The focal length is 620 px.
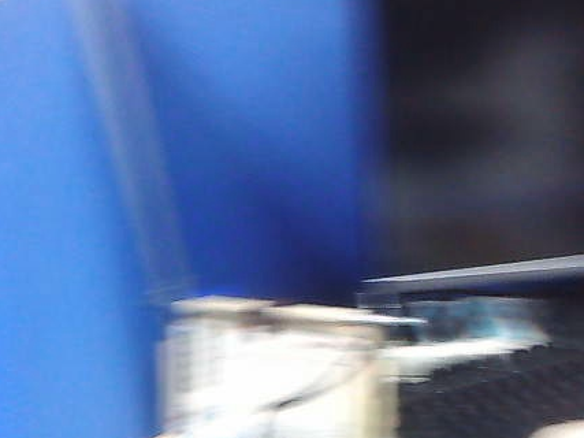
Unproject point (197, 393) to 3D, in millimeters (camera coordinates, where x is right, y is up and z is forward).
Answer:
(-91, -168, 589)

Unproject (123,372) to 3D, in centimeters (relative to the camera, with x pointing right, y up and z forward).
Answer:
(-13.5, -12.4, 49.4)

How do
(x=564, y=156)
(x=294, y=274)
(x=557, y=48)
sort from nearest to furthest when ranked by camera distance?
1. (x=557, y=48)
2. (x=564, y=156)
3. (x=294, y=274)

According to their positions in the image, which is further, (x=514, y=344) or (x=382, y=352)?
(x=514, y=344)

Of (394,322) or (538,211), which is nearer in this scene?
(538,211)

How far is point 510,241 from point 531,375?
0.139 metres

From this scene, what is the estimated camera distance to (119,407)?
47.6cm

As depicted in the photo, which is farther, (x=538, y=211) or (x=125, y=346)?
(x=538, y=211)

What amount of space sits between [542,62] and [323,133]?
0.226 m

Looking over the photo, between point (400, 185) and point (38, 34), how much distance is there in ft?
1.005

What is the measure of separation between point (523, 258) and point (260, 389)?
0.901 feet

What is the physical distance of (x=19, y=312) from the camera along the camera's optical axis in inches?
13.04

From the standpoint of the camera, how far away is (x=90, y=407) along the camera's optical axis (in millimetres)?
416

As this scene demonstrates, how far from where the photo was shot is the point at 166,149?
2.166ft

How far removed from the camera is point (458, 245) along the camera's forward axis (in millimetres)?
575

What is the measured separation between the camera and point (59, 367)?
0.373 m

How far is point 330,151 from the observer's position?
2.175ft

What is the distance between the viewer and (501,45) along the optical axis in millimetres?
498

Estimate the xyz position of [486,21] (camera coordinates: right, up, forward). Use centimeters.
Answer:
(15.0, 15.2, 49.0)

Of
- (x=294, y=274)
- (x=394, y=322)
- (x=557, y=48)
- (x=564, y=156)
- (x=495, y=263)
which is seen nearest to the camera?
(x=557, y=48)

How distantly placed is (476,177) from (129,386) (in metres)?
0.346

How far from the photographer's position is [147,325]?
0.584m

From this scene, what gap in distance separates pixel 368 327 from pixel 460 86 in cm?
21.6
